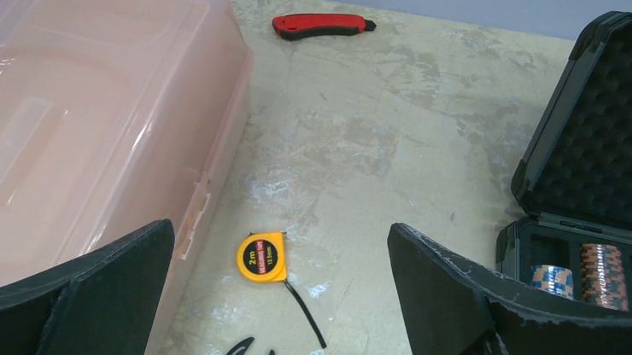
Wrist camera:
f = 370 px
For the fingertips to be even with the tape measure at (262, 256), the arm must advance 12.6 cm.
Along where the gripper points, the separation between its tips and the pink box at (90, 87) is 15.5 cm.
The remaining forward travel before the fingers are even with the black case at (584, 179) is 17.9 cm.
